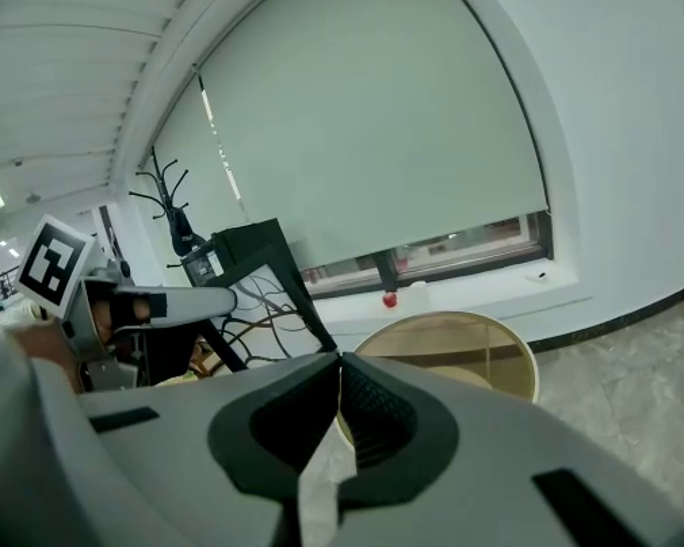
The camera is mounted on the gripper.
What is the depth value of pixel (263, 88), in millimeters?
911

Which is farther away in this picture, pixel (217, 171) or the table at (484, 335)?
pixel (217, 171)

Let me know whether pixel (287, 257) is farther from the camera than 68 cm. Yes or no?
yes

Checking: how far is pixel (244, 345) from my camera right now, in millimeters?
207

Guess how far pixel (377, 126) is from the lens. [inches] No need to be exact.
32

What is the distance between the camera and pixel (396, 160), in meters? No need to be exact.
0.85

